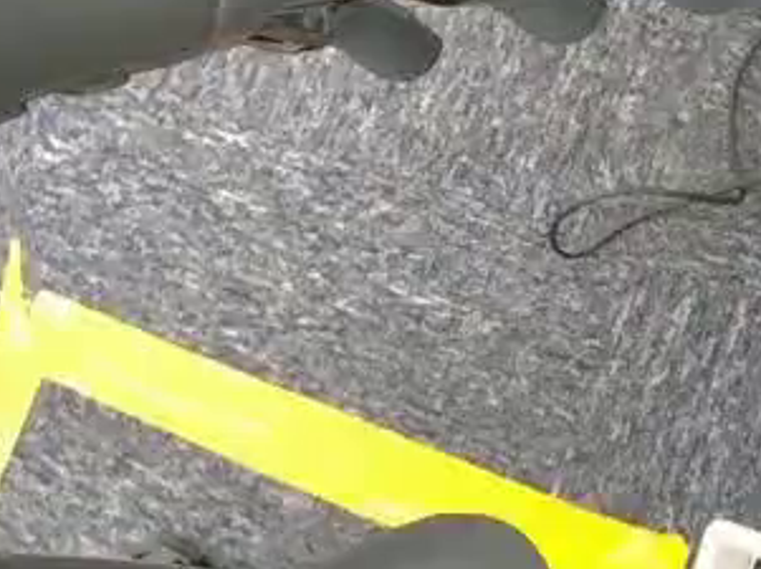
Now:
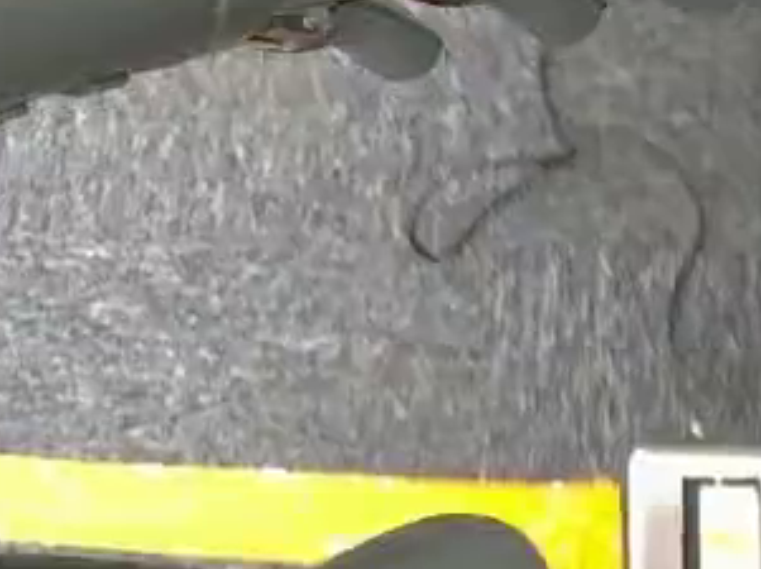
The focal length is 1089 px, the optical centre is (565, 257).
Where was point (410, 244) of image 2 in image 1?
[548, 230]
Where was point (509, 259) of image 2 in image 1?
[645, 278]
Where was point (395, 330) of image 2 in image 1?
[510, 314]
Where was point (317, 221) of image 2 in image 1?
[460, 176]
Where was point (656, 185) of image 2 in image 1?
out of view
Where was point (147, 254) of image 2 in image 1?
[285, 157]
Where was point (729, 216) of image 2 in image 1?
out of view
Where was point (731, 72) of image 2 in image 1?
out of view
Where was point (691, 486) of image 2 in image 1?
out of view
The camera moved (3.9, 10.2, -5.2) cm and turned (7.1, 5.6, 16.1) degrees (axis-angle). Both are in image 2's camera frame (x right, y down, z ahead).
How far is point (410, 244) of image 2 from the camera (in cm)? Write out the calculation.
Same point in image 1: (548, 230)
Lens distortion: small
Corrected for the turn = (548, 230) rotated by (-7.1, -5.6, -16.1) degrees = (454, 385)
Parallax in y = 385 - 244 = 141 px
Pixels from centre = 385 - 257 = 128 px
Depth = (focal length · move down - pixels from centre · move ahead) / parallax = (1089 · 10.2 - 128 · (-5.2)) / 141 = (11107.8 - (-665.6)) / 141 = 11773.4 / 141 = 83.5 cm
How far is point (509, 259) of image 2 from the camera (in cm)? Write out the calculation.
Same point in image 1: (645, 278)
Lens distortion: small
Corrected for the turn = (645, 278) rotated by (-7.1, -5.6, -16.1) degrees = (562, 404)
Parallax in y = 404 - 259 = 145 px
Pixels from centre = 404 - 257 = 147 px
Depth = (focal length · move down - pixels from centre · move ahead) / parallax = (1089 · 10.2 - 147 · (-5.2)) / 145 = (11107.8 - (-764.4)) / 145 = 11872.2 / 145 = 81.9 cm
